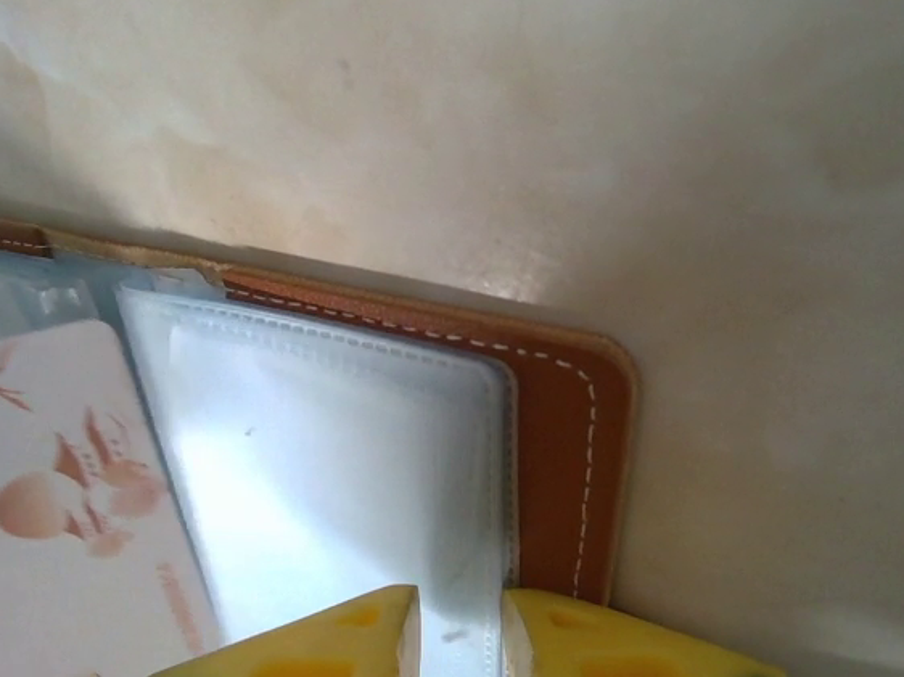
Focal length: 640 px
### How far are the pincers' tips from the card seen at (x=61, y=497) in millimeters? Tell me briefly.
Distance is 68 millimetres.

